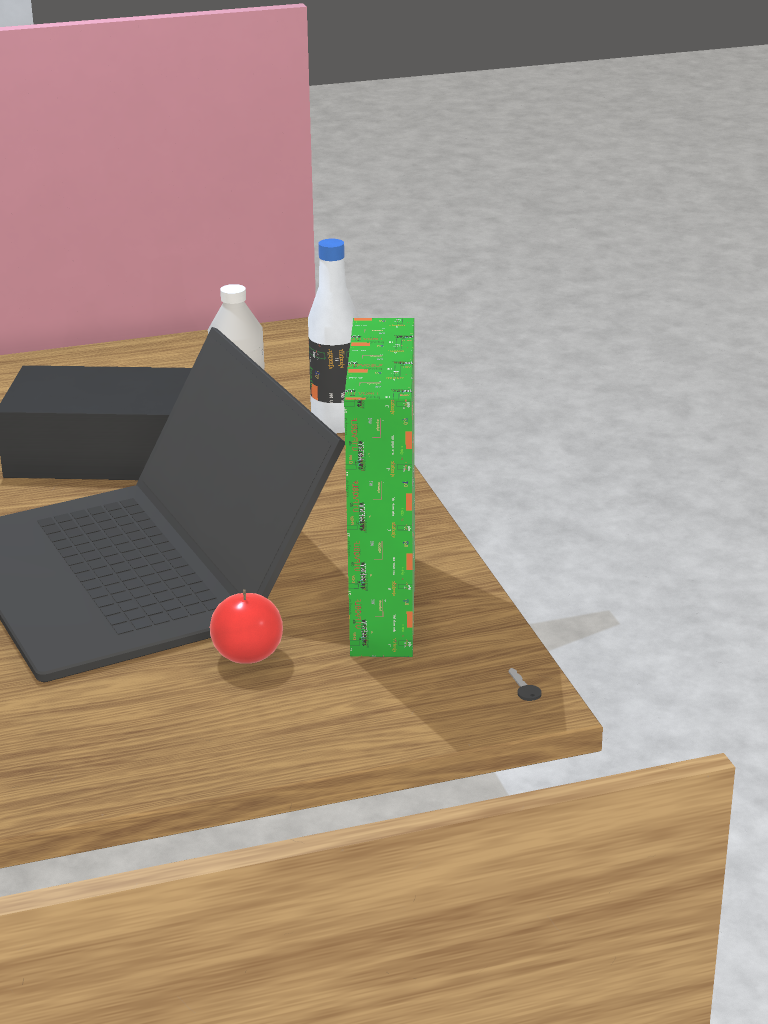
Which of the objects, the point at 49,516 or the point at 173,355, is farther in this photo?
the point at 173,355

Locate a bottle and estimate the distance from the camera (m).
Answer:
(330, 336), 2.115 m

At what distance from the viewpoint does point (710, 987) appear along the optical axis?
1.498 meters

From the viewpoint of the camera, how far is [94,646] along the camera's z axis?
5.691 feet

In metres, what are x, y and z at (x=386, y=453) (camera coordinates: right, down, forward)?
(0.002, -0.053, 1.630)

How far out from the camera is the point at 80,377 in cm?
212.0

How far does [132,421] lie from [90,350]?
0.406 m

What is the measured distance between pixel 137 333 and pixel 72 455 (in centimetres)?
42.1

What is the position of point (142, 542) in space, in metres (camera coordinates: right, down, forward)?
(-0.257, 0.032, 1.913)

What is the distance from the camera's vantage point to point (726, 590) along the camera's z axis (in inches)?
126.67

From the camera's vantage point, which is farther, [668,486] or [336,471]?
[668,486]

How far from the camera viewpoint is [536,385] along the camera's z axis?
4.012 metres

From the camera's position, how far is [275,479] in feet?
5.929

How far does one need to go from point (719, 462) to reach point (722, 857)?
2302mm

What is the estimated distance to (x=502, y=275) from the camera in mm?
4620

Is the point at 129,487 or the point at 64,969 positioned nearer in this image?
the point at 64,969

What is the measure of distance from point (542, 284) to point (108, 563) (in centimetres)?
284.2

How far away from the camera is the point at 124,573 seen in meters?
1.856

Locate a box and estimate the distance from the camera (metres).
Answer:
(85,420), 2.037 metres
